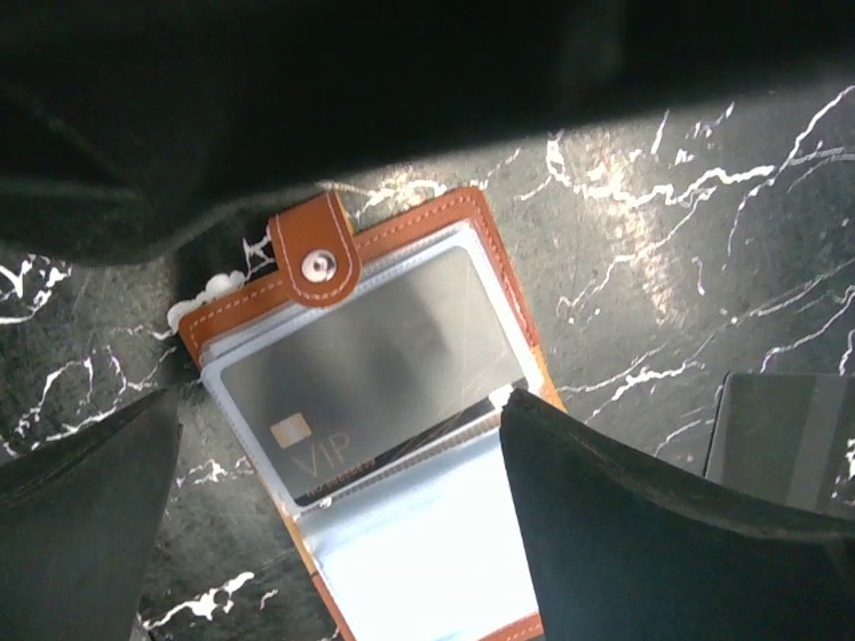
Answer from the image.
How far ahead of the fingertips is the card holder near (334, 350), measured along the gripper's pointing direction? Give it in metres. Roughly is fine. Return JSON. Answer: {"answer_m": 0.03}
